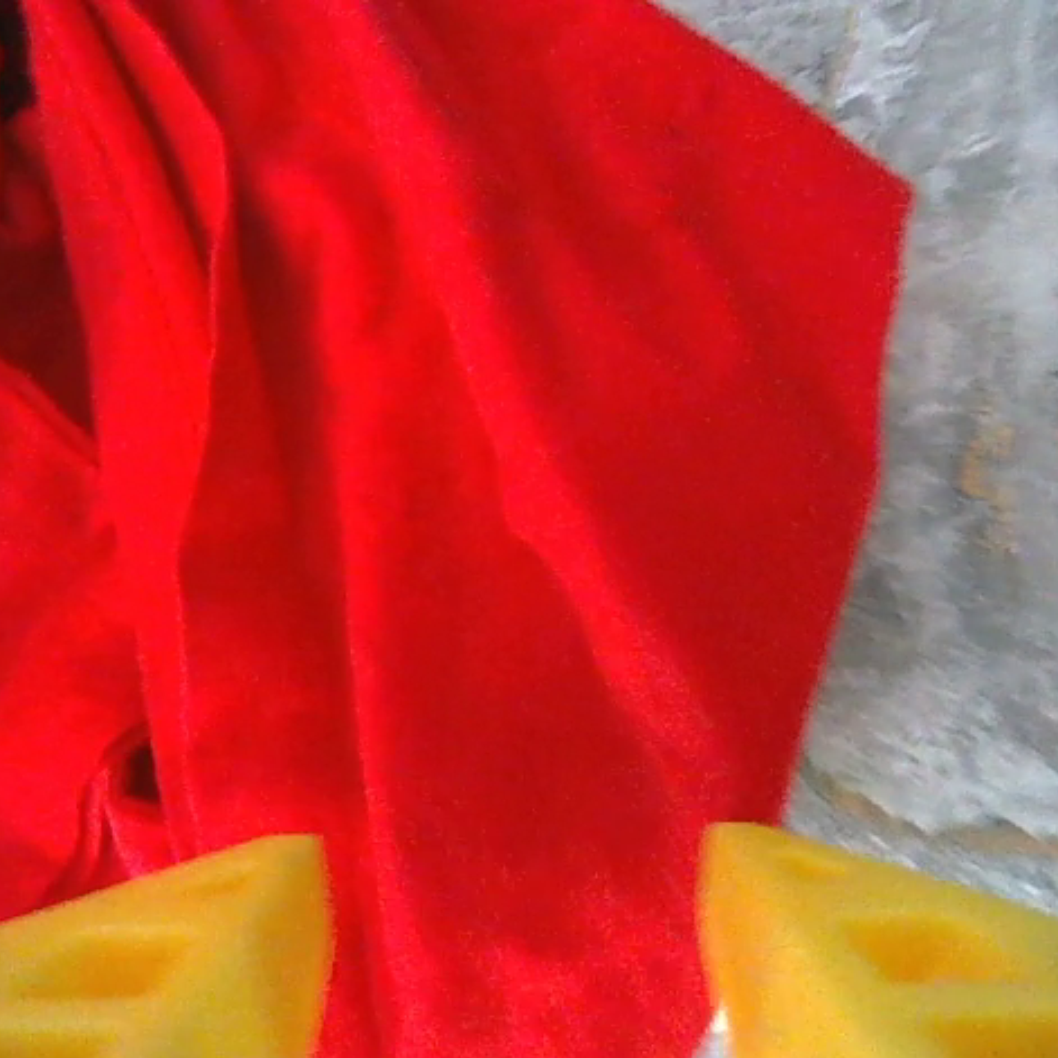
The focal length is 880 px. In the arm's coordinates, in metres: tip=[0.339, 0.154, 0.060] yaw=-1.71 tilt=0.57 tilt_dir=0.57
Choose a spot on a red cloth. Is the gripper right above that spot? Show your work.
Red cloth: pixel (347, 409)
Where the gripper would land: (550, 838)
Gap right in the image ~ -0.030 m
Gap up in the image ~ 0.053 m
Image right, in the arm's axes = (cos(yaw), sin(yaw)) = (cos(-1.71), sin(-1.71)) = (-0.139, -0.990)
Image up, in the arm's axes = (-sin(yaw), cos(yaw)) = (0.990, -0.139)
Move = gap right * image right + gap up * image up = -0.030 * (-0.139, -0.990) + 0.053 * (0.990, -0.139) = (0.057, 0.022) m
New position = tip + move = (0.339, 0.154) + (0.057, 0.022) = (0.396, 0.176) m
Distance to move = sqrt(0.057**2 + 0.022**2) = 0.061 m
Lined up (within 0.02 m)? 0.061 >= 0.02, so no
